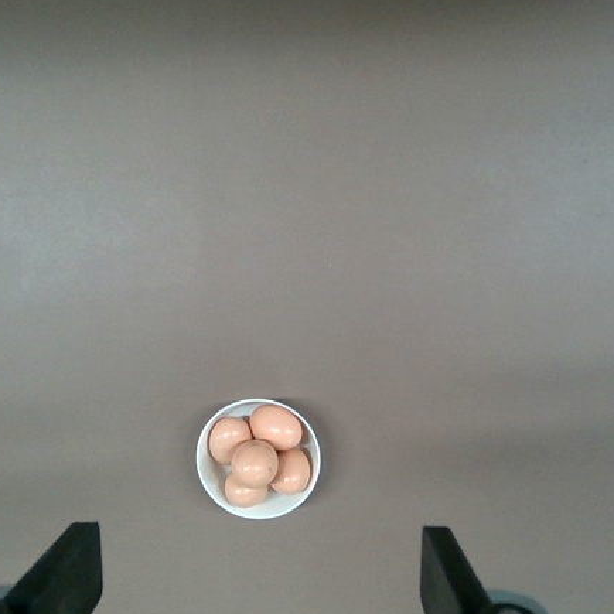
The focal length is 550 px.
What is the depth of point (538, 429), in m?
0.555
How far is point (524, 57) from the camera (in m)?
0.514
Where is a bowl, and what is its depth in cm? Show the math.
Position in the image: (277, 505)
Endpoints: (197, 459), (320, 459)
Size in the image = 320 - 197 = 123 px
Physical size: about 12.0 cm
Distance = focal length * physical size / size in the image = 550 * 12.0 / 123 = 53.7 cm
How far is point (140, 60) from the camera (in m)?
0.524
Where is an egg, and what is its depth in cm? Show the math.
Position in the image: (275, 425)
Endpoints: (251, 413), (300, 439)
Size in the image = sqrt((300 - 251)^2 + (439 - 413)^2) = 55 px
Physical size: about 5.2 cm
Distance = focal length * physical size / size in the image = 550 * 5.2 / 55 = 52.0 cm
